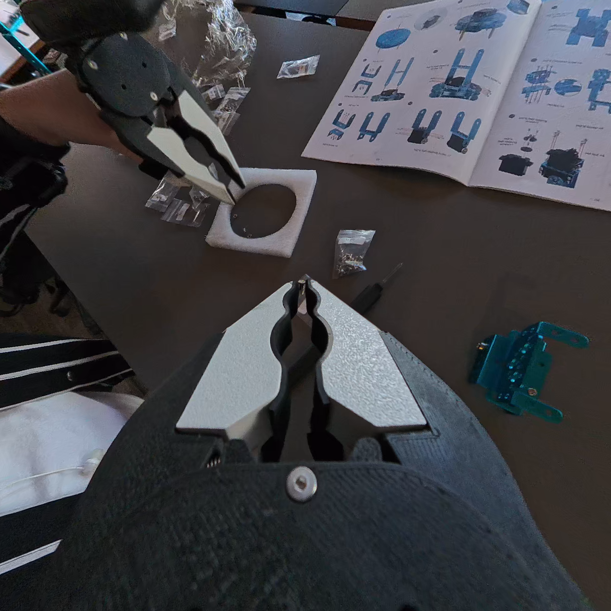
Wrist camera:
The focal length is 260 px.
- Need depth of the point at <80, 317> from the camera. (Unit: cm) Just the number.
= 183.3
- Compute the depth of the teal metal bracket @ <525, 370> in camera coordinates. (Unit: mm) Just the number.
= 160
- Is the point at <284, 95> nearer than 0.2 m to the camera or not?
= nope
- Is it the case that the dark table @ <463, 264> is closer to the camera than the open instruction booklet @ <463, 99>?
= yep
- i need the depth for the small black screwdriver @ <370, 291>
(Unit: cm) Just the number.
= 24.8
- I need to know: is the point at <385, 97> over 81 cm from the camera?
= nope
